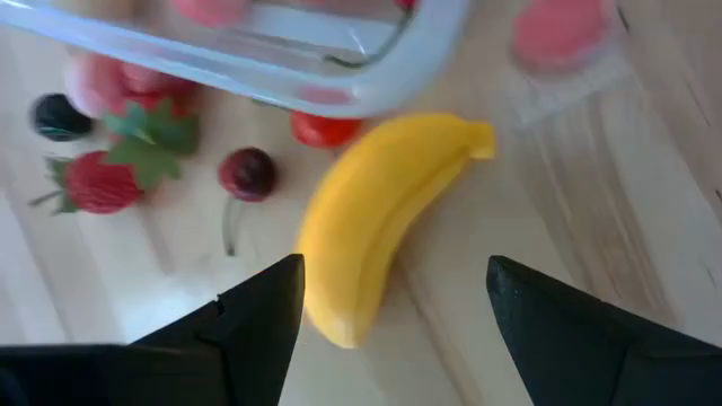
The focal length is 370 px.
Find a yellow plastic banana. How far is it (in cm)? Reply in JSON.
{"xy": [378, 214], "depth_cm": 11.5}
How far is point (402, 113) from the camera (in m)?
0.140
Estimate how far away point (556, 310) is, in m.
0.074
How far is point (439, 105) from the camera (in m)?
0.135
